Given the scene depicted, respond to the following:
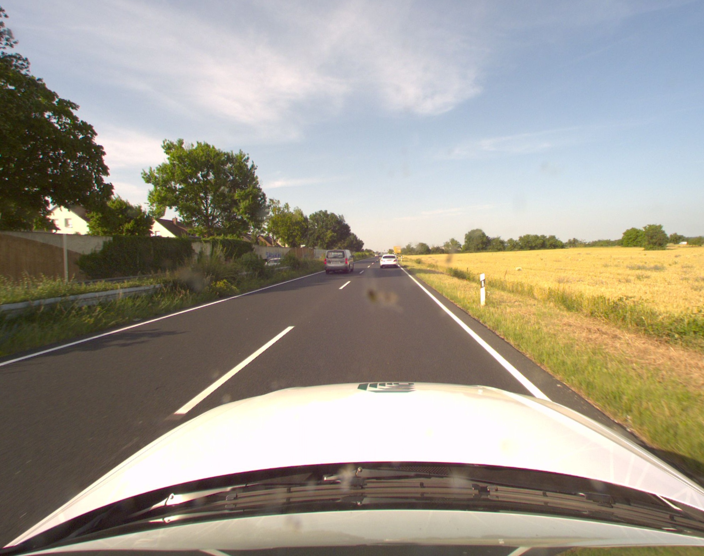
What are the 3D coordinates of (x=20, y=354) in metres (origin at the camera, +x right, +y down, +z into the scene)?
(-5.21, 1.17, 6.05)

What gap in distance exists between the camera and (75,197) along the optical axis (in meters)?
25.4

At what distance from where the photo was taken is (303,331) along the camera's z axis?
6.98 m

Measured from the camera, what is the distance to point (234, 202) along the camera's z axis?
49.5 meters

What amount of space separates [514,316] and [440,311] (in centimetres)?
179

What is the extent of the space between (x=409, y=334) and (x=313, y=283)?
1210 cm

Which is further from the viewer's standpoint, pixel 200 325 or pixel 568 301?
pixel 568 301

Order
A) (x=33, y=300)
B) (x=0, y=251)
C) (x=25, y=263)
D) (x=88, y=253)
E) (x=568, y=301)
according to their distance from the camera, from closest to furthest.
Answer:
(x=33, y=300), (x=568, y=301), (x=0, y=251), (x=25, y=263), (x=88, y=253)

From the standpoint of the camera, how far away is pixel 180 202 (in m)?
49.1

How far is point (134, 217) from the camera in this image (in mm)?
32685

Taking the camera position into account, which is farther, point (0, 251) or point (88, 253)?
point (88, 253)

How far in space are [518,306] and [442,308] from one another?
238 cm

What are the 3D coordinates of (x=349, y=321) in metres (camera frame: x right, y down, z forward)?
(-0.02, 0.95, 7.77)

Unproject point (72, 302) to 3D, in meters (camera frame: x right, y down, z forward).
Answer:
(-6.35, 0.52, 8.54)

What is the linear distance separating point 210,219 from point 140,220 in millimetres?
18427

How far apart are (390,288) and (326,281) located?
5784mm

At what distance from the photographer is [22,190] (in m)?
25.2

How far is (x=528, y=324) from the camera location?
6.92 metres

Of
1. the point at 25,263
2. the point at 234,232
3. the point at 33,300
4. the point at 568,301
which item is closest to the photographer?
the point at 33,300

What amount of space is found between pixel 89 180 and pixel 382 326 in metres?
29.8

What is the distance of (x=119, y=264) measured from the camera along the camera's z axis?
2647 centimetres

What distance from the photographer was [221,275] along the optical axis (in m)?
14.6

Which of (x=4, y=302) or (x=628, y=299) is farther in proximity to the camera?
(x=628, y=299)
